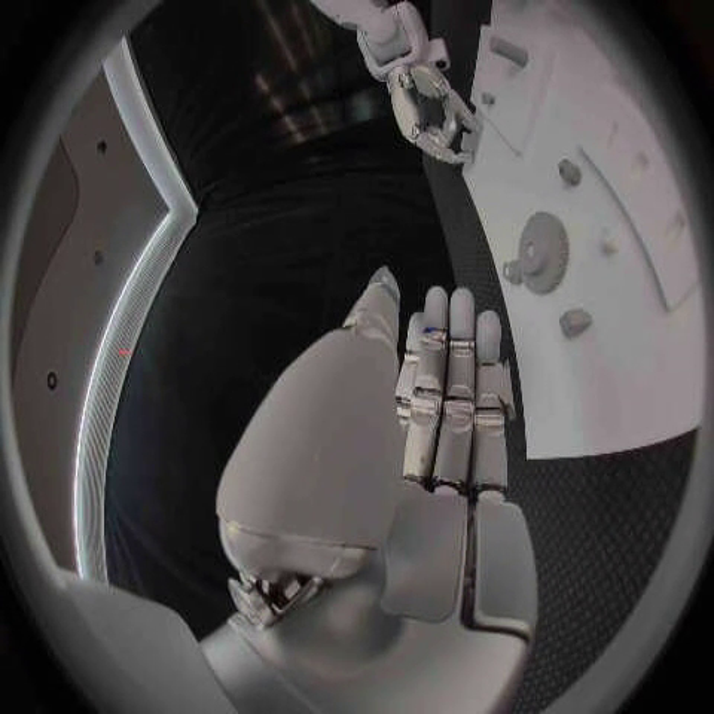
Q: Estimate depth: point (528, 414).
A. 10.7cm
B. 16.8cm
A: B
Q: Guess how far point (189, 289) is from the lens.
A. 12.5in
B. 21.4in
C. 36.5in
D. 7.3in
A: C
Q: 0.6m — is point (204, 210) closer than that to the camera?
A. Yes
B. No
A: B
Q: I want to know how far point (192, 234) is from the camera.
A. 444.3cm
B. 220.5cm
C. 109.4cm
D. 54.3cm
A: C
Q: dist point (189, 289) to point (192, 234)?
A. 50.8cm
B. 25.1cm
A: A
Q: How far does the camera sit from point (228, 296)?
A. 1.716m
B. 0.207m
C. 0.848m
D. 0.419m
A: C
